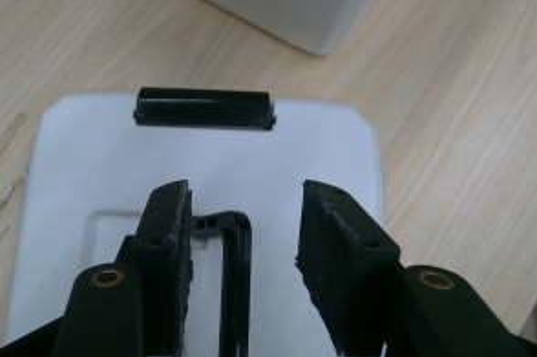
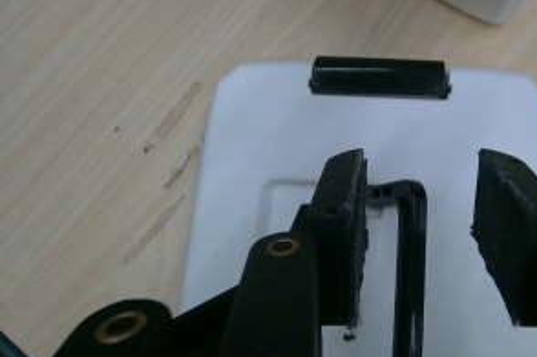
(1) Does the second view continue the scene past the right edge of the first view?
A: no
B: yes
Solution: A
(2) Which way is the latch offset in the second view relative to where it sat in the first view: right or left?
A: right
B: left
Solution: A
